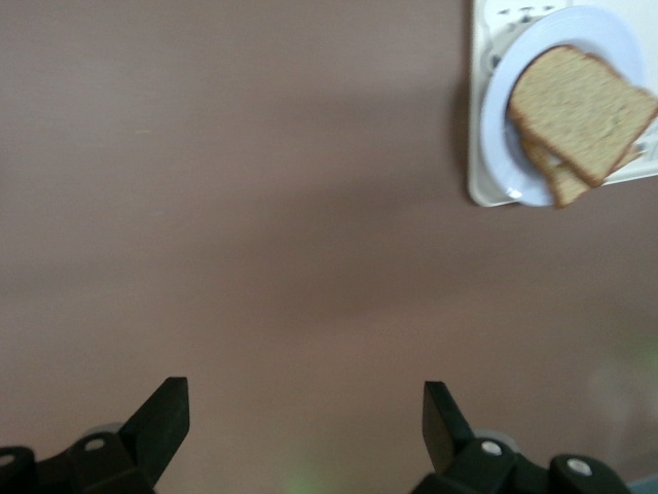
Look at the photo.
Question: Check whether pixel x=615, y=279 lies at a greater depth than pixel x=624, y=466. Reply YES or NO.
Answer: NO.

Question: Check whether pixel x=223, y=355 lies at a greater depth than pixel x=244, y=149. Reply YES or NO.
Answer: YES.

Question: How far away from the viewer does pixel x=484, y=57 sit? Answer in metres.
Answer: Approximately 0.461 meters.

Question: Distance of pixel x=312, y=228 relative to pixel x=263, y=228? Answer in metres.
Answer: Approximately 0.058 meters.

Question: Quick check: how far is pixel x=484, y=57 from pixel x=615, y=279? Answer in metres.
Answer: Approximately 0.422 meters.

